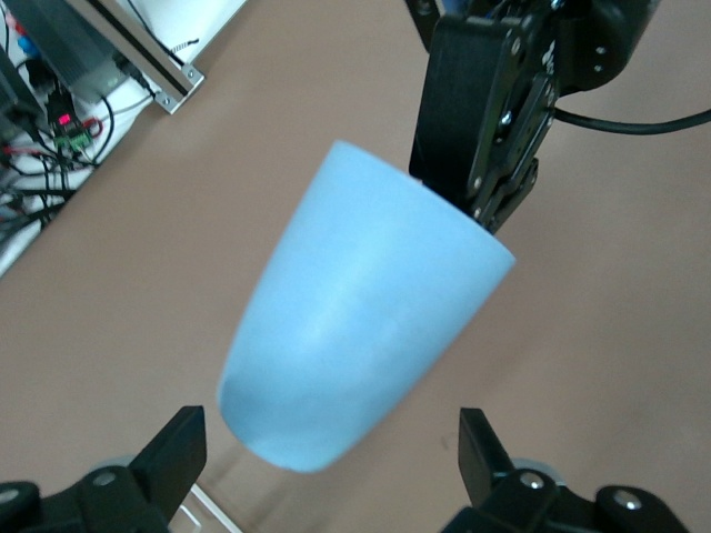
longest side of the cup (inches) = 5.3
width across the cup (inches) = 3.4
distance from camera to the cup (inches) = 6.9
